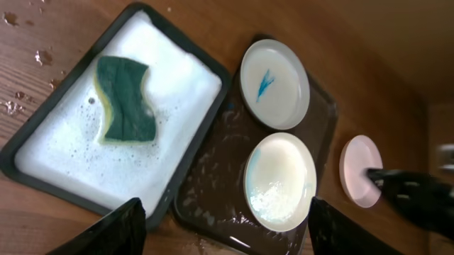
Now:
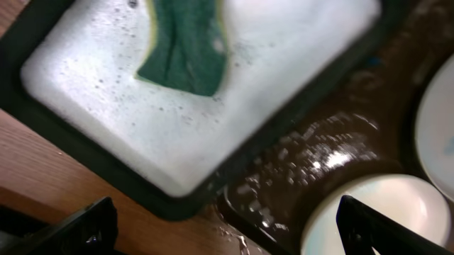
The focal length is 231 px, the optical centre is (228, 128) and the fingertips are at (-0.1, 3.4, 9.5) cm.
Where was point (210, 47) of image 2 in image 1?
[145, 114]
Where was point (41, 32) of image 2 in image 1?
[32, 129]
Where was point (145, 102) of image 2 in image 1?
[107, 158]
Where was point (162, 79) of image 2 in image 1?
[121, 137]
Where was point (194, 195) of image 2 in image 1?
[156, 211]
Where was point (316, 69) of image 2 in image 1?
[203, 115]
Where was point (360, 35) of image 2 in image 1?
[217, 94]
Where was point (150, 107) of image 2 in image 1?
[112, 160]
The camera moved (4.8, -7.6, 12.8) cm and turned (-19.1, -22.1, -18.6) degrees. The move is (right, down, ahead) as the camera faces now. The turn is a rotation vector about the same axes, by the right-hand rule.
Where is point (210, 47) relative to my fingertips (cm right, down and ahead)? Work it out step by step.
Same point in image 1: (145, 114)
Lens distortion: small
With the camera's turn undone = (145, 114) rotated by (19.1, 22.1, 18.6) degrees = (256, 23)
Disparity in x = 256 − 210 = 46 px
Pixels from centre = 256 − 228 = 28 px
Depth = (focal length × move right − pixels from centre × move ahead) / disparity = (231 × 4.8 − 28 × 12.8) / 46 = (1108.8 − 358.4) / 46 = 750.4 / 46 = 16.3 cm
Right of the camera = (x − centre x) × depth / focal length = (210 − 228) × 16.3 / 231 = -1.3 cm
Down from the camera = (y − centre y) × depth / focal length = (47 − 128) × 16.3 / 231 = -5.7 cm
Offset = (right, down, depth) − fingertips = (-1.3, -5.7, 16.3) − (-0.1, 3.4, 9.5) = (-1.2, -9.1, 6.8) cm
Would closing now pinch that exact spot? no
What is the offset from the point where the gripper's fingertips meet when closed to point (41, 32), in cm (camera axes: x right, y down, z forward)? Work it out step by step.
Same point in image 1: (32, 129)
Lens distortion: small
With the camera's turn undone = (32, 129) rotated by (19.1, 22.1, 18.6) degrees = (161, 14)
Disparity in x = 161 − 41 = 120 px
Pixels from centre = 161 − 228 = -67 px
Depth = (focal length × move right − pixels from centre × move ahead) / disparity = (231 × 4.8 − (-67) × 12.8) / 120 = (1108.8 − (-857.6)) / 120 = 1966.4 / 120 = 16.4 cm
Right of the camera = (x − centre x) × depth / focal length = (41 − 228) × 16.4 / 231 = -13.3 cm
Down from the camera = (y − centre y) × depth / focal length = (32 − 128) × 16.4 / 231 = -6.8 cm
Offset = (right, down, depth) − fingertips = (-13.3, -6.8, 16.4) − (-0.1, 3.4, 9.5) = (-13.2, -10.2, 6.9) cm
Would closing now pinch that exact spot? no
